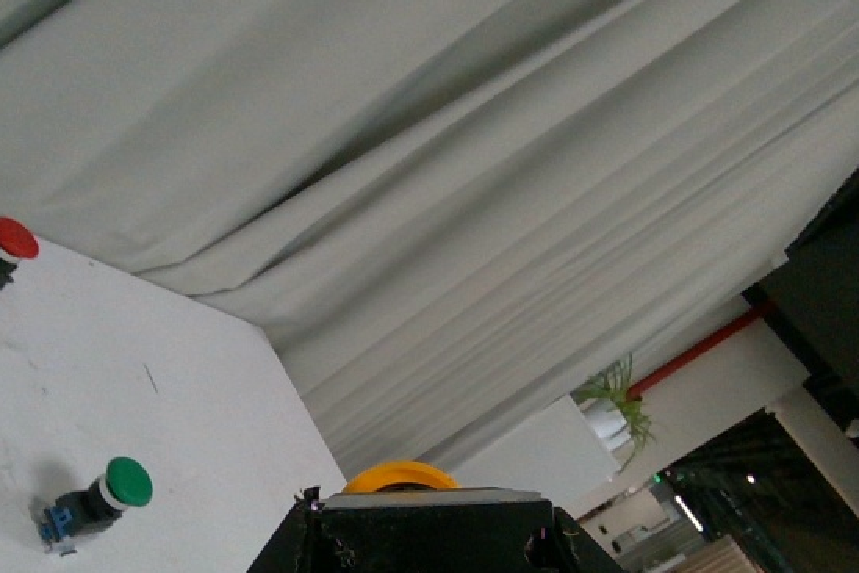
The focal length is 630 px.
(1) Tell me how wide the green button at <127, 479> is. Give it in cm. Roughly is fine. Digits only.
Solution: 4
